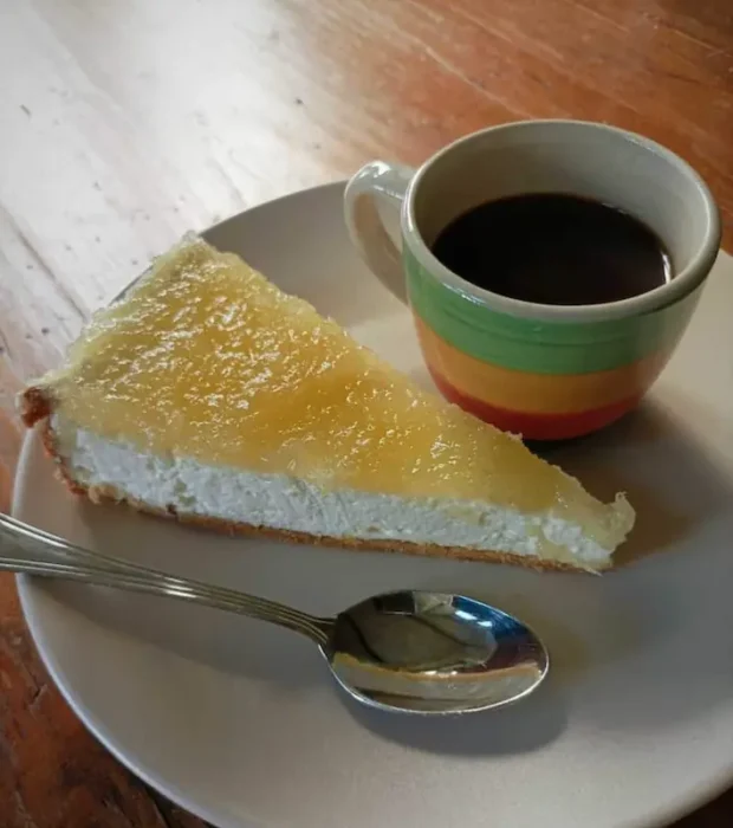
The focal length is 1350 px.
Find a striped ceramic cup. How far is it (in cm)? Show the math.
Location: (519, 334)
Edge pixels: (345, 209), (686, 319)
Apparent span = √((686 − 345)² + (319 − 209)²) = 358 px
Actual span ≈ 7.6 cm
Distance from the camera = focal length × actual span ÷ apparent span = 1350 × 7.6 ÷ 358 = 28.7 cm
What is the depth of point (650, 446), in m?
0.298
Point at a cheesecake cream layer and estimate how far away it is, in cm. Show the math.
Location: (316, 504)
Edge pixels: (60, 457), (609, 551)
Apparent span = √((609 − 60)² + (551 − 457)²) = 557 px
Actual span ≈ 12.1 cm
Distance from the camera = focal length × actual span ÷ apparent span = 1350 × 12.1 ÷ 557 = 29.3 cm
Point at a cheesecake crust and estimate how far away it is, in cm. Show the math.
Location: (110, 495)
Edge pixels: (25, 424), (588, 570)
Apparent span = √((588 − 25)² + (570 − 424)²) = 582 px
Actual span ≈ 12.7 cm
Distance from the camera = focal length × actual span ÷ apparent span = 1350 × 12.7 ÷ 582 = 29.5 cm
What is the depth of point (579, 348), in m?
0.270
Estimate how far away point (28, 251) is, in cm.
37.5
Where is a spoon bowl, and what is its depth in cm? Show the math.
Location: (433, 654)
Edge pixels: (322, 647), (549, 661)
Apparent span = √((549 − 322)² + (661 − 647)²) = 227 px
Actual span ≈ 4.5 cm
Distance from the camera = focal length × actual span ÷ apparent span = 1350 × 4.5 ÷ 227 = 26.8 cm
